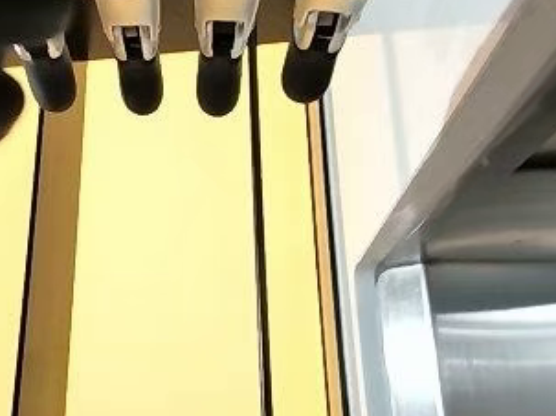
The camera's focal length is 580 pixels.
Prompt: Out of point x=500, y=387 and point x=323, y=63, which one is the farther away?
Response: The more distant is point x=500, y=387.

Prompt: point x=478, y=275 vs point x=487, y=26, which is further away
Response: Point x=478, y=275 is more distant.

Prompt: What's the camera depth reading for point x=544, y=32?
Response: Point x=544, y=32 sits about 7.1 inches away.

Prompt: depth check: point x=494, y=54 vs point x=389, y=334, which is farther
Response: Point x=389, y=334, by depth.

